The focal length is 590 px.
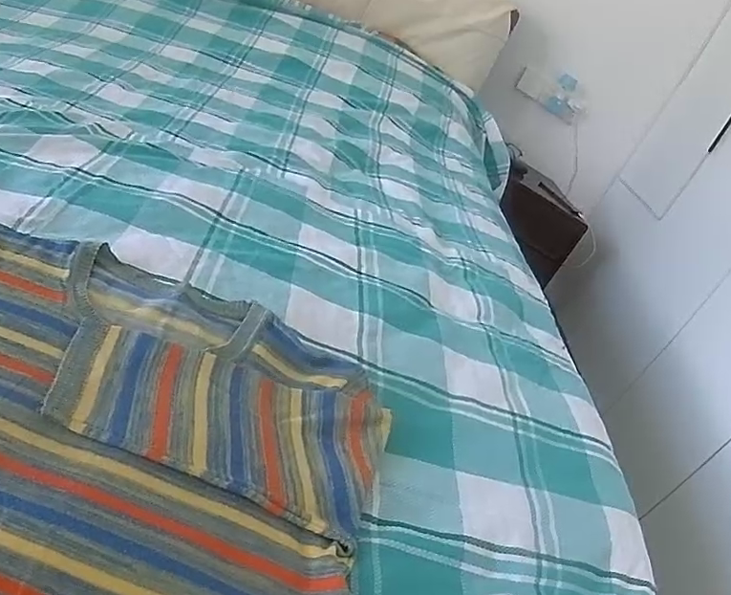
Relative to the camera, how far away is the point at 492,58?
165.4 cm

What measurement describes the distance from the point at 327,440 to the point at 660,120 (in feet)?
6.525

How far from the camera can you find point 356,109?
1298 mm

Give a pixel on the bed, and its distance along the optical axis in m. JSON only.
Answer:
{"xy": [459, 384], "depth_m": 0.586}

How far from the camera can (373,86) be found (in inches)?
54.75

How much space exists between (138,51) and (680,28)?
5.805 feet

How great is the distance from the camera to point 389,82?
1.431 meters

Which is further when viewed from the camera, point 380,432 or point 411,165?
point 411,165

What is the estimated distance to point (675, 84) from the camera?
183.0 cm

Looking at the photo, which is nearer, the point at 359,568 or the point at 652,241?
the point at 359,568

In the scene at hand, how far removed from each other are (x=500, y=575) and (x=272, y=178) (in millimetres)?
613

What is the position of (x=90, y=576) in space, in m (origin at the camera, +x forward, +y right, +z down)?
(0.260, -0.145, 0.144)

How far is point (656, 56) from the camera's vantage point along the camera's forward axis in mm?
1787

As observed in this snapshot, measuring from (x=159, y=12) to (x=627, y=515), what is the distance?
4.549 feet

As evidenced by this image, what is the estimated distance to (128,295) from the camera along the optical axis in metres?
0.461

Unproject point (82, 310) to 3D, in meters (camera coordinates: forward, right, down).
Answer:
(0.422, -0.218, 0.003)

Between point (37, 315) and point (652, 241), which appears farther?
point (652, 241)

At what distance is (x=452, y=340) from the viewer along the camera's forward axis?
0.655 meters
